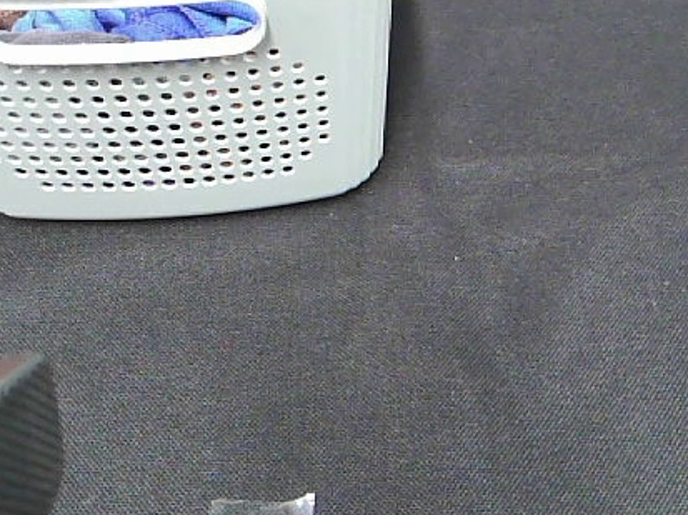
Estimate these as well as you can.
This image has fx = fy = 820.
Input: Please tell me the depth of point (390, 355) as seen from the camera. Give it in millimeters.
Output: around 399 millimeters
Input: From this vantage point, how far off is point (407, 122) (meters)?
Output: around 0.495 meters
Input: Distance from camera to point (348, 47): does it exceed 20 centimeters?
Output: yes
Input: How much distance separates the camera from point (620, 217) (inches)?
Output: around 17.5 inches
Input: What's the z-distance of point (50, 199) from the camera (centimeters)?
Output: around 44.0 centimeters
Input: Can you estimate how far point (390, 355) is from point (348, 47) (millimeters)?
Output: around 147 millimeters
